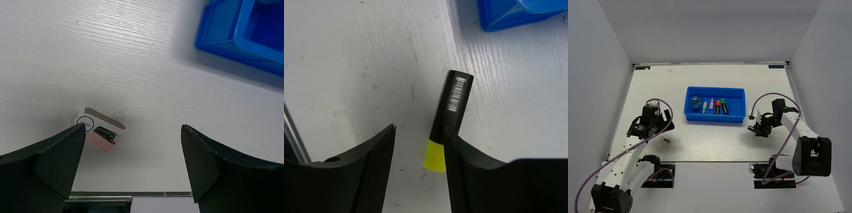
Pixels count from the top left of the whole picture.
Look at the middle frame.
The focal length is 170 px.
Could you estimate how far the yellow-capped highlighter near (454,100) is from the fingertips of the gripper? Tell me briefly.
Estimated at 4.7 cm.
